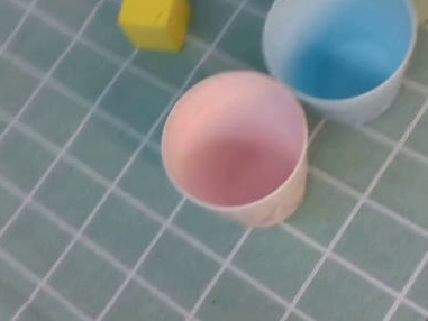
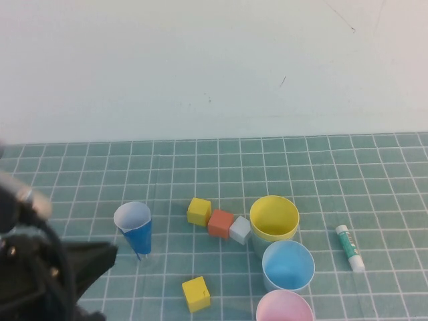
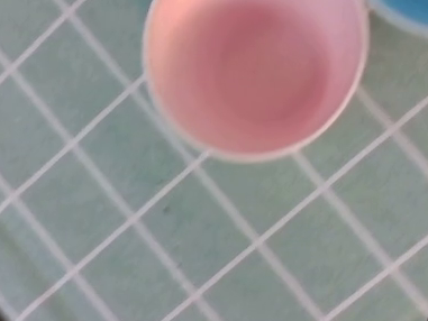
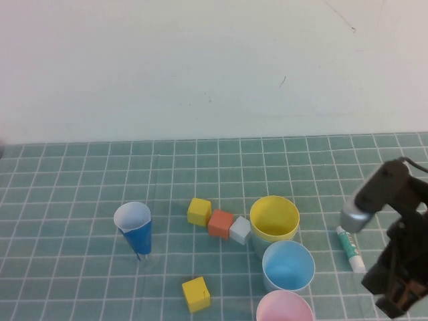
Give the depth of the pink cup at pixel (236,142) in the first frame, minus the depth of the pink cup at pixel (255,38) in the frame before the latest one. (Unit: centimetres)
10.6 centimeters
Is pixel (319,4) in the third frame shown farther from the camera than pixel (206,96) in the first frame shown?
nope
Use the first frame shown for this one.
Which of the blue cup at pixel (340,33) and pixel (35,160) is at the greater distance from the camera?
pixel (35,160)
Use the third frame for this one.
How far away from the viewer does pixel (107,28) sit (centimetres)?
~33.9 centimeters
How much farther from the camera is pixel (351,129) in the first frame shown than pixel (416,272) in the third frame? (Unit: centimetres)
11.6 centimeters
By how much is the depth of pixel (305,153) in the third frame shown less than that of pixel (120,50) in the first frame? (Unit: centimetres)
17.1 centimeters
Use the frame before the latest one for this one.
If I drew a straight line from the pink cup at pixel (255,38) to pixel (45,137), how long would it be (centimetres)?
~11.7 centimeters
